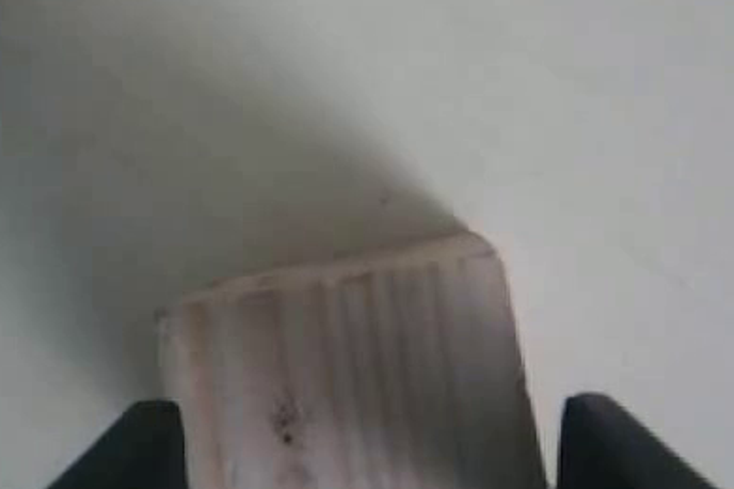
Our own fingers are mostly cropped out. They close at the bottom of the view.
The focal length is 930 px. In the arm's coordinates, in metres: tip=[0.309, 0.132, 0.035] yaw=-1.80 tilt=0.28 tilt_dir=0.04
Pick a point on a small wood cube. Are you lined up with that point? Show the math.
Small wood cube: at (352, 456)
Where the gripper would land: (375, 452)
Error right in the picture ≈ -0.003 m
Error up in the picture ≈ -0.001 m
Picture right, in the arm's axes = (cos(yaw), sin(yaw)) = (cos(-1.80), sin(-1.80)) = (-0.227, -0.974)
Picture up, in the arm's axes = (-sin(yaw), cos(yaw)) = (0.974, -0.227)
Move = error right × picture right + error up × picture up = -0.003 × (-0.227, -0.974) + (-0.001) × (0.974, -0.227) = (0.000, 0.003) m
Target = tip + move = (0.309, 0.132) + (0.000, 0.003) = (0.309, 0.135) m
Distance to move = √(0.000² + 0.003²) = 0.003 m
Lined up (within 0.02 m)? 0.003 < 0.02, so yes
